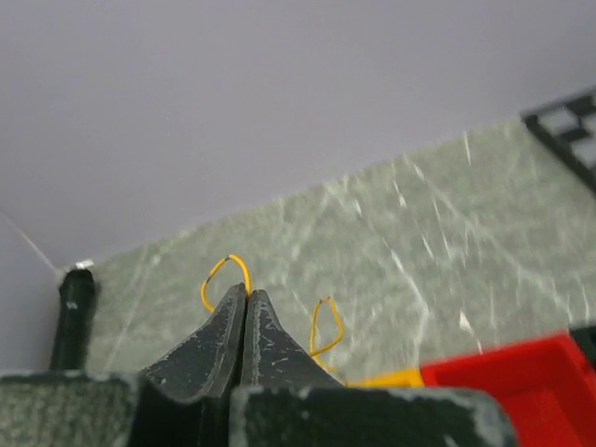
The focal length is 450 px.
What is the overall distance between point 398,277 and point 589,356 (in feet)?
0.72

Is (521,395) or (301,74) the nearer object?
(521,395)

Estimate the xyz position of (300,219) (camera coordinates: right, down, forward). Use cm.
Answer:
(0.2, -0.5, 65.0)

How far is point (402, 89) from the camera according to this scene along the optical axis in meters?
0.61

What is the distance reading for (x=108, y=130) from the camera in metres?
0.58

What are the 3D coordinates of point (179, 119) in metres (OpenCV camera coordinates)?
(-0.155, -0.136, 0.590)

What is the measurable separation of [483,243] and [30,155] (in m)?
0.59

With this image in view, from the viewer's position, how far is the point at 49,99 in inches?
21.33

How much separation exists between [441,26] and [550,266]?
30.9 cm

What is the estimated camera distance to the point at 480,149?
645 mm

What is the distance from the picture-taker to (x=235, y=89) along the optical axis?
0.58m

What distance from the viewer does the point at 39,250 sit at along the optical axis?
0.70 m

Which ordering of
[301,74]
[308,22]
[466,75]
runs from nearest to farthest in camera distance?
[308,22]
[301,74]
[466,75]

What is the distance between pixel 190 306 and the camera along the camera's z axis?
596 millimetres

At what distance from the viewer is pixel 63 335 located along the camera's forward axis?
0.58 m

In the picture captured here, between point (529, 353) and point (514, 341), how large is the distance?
0.09 meters

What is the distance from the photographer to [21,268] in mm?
637

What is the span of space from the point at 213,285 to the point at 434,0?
1.457ft

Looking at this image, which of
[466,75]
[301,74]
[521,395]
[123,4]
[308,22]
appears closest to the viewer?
[521,395]

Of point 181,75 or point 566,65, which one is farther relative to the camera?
point 566,65

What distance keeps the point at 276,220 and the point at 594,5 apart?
18.81 inches

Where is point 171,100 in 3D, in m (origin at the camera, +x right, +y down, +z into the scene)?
(-0.160, -0.156, 0.570)

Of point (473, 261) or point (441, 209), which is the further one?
point (441, 209)
